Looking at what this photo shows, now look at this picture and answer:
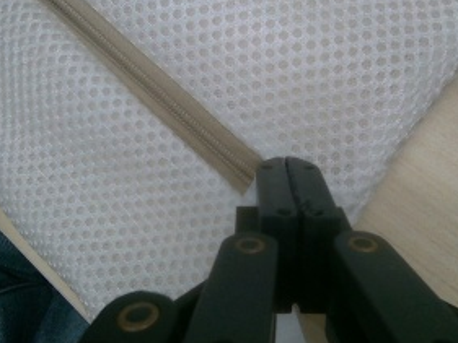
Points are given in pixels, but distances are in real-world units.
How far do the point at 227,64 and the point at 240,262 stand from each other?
0.245 ft

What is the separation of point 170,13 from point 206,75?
0.084 feet

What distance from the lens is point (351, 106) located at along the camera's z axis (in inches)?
4.22

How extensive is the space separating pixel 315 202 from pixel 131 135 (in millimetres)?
72

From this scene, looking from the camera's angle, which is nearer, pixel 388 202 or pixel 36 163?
pixel 388 202

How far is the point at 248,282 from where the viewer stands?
0.188ft

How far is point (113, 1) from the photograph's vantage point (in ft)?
0.42

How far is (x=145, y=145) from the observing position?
4.72 inches

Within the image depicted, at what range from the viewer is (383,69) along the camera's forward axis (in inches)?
4.15

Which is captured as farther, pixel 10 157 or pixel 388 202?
pixel 10 157

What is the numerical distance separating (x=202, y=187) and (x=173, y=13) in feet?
0.20

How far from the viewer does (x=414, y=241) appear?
0.344ft

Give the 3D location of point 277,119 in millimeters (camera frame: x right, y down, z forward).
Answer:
(16, -17, 112)

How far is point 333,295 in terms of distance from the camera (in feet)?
0.22

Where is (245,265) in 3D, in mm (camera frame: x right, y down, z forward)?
(3, 16, 61)

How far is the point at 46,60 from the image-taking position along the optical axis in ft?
0.43
